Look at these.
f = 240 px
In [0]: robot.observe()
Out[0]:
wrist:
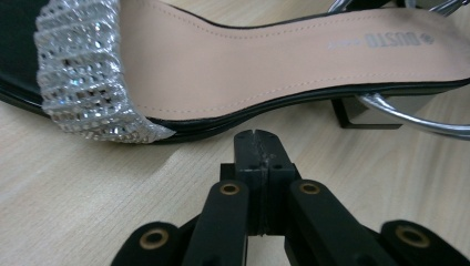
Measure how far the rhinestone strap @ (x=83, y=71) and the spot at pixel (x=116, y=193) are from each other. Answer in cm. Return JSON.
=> {"result_cm": 5}
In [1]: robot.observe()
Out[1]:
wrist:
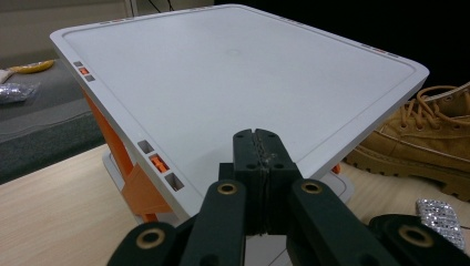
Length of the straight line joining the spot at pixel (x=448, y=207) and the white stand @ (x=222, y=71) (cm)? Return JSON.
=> {"result_cm": 28}
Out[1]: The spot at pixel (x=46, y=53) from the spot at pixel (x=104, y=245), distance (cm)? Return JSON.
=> {"result_cm": 135}
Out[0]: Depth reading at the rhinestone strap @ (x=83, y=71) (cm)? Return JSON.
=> {"result_cm": 9}
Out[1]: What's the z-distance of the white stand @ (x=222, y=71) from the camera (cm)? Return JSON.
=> {"result_cm": 19}
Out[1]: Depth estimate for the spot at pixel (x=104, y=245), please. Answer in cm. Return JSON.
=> {"result_cm": 25}
